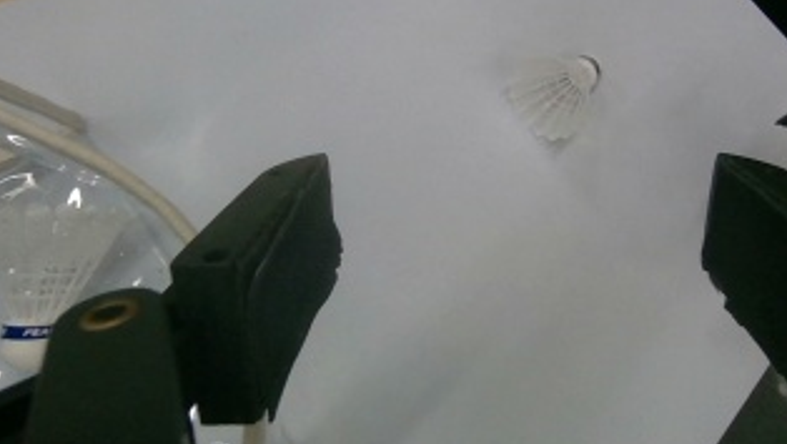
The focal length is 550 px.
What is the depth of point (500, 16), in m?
0.442
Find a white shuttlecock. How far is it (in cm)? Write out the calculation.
Pixel: (550, 94)
Edge pixels: (528, 124), (592, 60)
Span in the image = √((592 - 528)² + (124 - 60)²) = 91 px
True span ≈ 7.1 cm
Depth = focal length × true span / span in the image = 550 × 7.1 / 91 = 42.9 cm
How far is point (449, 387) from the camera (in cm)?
33.0
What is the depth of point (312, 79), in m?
0.371
